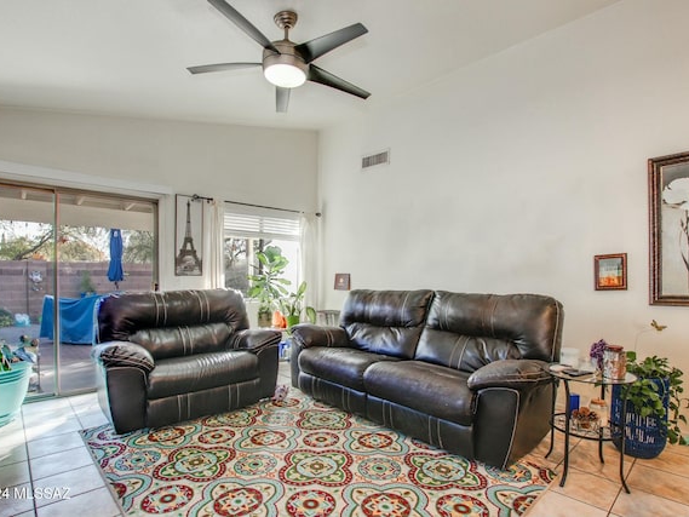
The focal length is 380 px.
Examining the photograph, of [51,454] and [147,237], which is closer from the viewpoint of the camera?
[51,454]

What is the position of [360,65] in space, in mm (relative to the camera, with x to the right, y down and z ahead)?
(155, -1859, 3687)

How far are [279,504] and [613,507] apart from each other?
1680 millimetres

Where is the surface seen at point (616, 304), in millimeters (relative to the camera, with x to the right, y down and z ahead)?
(2115, 357, 2918)

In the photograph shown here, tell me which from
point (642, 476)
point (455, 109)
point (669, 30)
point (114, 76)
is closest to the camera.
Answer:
point (642, 476)

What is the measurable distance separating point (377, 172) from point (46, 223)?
141 inches

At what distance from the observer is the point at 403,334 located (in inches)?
134

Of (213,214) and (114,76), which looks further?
(213,214)

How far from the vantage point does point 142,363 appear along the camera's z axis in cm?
278

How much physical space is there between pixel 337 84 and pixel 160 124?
2.39m

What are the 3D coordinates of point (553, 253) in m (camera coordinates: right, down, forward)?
(1.81, -0.04, 3.26)

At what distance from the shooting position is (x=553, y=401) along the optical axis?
99.7 inches

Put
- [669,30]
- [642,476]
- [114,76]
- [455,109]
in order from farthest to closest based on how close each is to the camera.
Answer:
1. [455,109]
2. [114,76]
3. [669,30]
4. [642,476]

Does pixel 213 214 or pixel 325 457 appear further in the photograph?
pixel 213 214

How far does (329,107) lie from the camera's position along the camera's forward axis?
15.4 feet

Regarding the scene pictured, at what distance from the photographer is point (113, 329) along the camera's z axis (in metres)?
3.18

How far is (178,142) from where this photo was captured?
452cm

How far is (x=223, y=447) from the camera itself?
101 inches

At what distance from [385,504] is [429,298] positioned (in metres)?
1.85

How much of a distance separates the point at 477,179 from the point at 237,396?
3033 millimetres

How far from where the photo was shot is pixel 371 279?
489 centimetres

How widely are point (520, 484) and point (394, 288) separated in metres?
2.67

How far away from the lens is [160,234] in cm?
442
